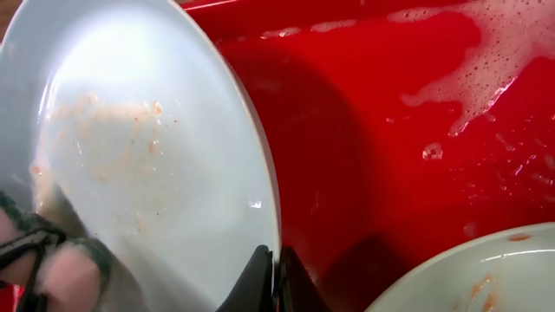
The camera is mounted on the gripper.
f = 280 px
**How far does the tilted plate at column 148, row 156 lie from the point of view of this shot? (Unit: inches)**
5.3 in

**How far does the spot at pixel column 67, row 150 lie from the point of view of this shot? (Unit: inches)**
6.1 in

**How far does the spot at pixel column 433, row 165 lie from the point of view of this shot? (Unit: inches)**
4.5 in

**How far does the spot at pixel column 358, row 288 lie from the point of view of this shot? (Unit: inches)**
4.7 in

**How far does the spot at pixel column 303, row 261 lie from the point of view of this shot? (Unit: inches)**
5.1 in

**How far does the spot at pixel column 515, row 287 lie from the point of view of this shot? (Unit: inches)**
3.8 in

